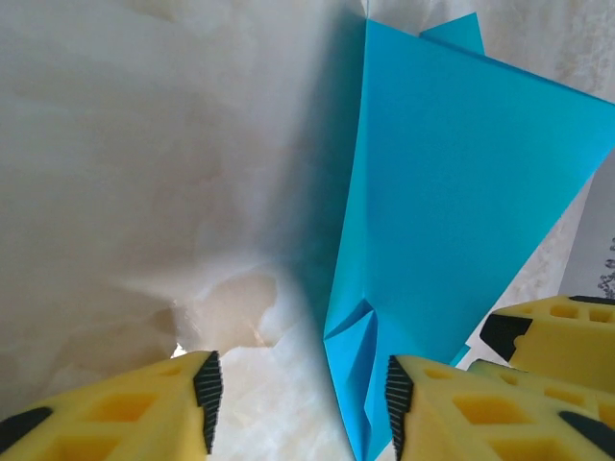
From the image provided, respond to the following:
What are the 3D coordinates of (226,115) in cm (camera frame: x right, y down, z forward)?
(-1.8, -2.9, 9.1)

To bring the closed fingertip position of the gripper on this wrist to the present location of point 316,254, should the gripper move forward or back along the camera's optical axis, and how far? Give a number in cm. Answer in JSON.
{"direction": "forward", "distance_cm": 3.5}

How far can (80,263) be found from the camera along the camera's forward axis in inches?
2.98

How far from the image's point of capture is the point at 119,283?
0.082m

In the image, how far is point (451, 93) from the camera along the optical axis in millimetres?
106

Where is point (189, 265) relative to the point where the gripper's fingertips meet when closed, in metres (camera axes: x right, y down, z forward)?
(-0.029, -0.026, 0.000)

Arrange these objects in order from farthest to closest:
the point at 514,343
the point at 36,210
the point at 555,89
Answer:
1. the point at 514,343
2. the point at 555,89
3. the point at 36,210

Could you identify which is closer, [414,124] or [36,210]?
[36,210]

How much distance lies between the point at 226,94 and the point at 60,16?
0.035 metres

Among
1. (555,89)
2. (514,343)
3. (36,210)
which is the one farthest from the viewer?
(514,343)

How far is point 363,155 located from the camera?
123 millimetres

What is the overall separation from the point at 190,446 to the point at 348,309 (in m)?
0.076

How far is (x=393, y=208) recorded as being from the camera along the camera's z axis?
0.123 m

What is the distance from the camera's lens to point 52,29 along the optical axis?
64 mm

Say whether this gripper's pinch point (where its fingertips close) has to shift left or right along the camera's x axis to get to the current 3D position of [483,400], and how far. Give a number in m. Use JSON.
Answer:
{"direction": "right", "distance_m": 0.034}

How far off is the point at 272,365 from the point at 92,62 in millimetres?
99

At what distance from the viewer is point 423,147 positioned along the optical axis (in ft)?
0.372

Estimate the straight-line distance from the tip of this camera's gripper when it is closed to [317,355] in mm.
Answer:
51

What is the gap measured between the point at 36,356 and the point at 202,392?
33 millimetres

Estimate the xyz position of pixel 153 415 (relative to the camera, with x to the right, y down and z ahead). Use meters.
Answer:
(-0.025, 0.031, 0.063)

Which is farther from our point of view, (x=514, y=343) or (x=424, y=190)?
(x=514, y=343)

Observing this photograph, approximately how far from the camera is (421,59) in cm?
10.7

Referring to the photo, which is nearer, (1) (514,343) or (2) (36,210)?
(2) (36,210)

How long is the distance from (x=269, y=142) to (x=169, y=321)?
53 millimetres

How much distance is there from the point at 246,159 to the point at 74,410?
65 mm

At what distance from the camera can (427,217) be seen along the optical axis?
0.120 meters

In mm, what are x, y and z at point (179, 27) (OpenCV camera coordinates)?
(-26, -43, 78)
